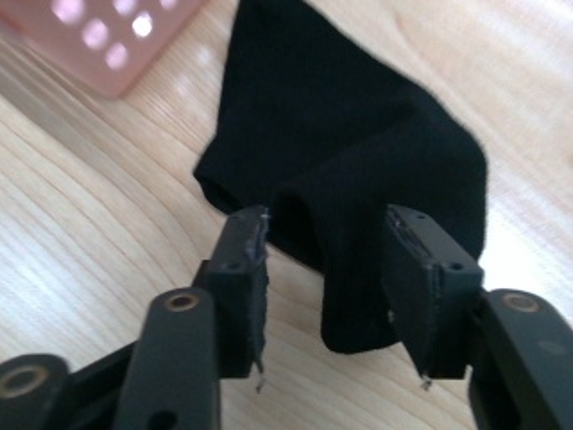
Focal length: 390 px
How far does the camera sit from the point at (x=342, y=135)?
15.5 cm
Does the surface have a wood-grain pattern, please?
Yes, it does.
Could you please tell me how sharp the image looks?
Somewhat soft and slightly blurry.
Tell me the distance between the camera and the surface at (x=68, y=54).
12.5 cm
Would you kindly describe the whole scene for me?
A piece of black fabric lies folded on a light surface with a wood-grain pattern, with the dark jaws of a gripper on either side of its lower end. Part of a pink object with holes in it is visible in the top left corner.
